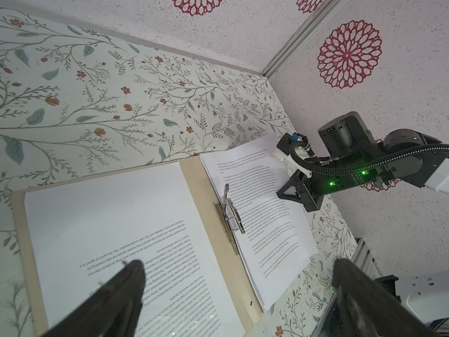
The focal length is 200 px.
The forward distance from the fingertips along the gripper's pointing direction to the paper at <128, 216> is 173 mm.
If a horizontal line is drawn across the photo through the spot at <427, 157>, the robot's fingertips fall below it.
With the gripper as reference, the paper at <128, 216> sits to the left.
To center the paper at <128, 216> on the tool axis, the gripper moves 168 mm left and 124 mm down.
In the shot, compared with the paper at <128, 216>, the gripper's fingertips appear lower.
